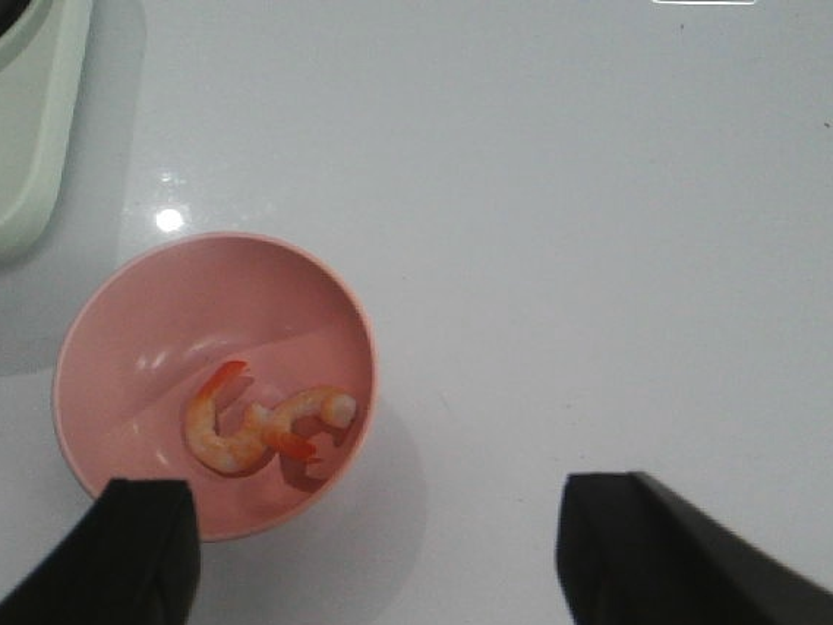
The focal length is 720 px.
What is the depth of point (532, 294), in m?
0.38
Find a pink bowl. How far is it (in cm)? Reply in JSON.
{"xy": [213, 299], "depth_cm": 35.0}
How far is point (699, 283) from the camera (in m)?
0.39
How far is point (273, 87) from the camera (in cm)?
43.4
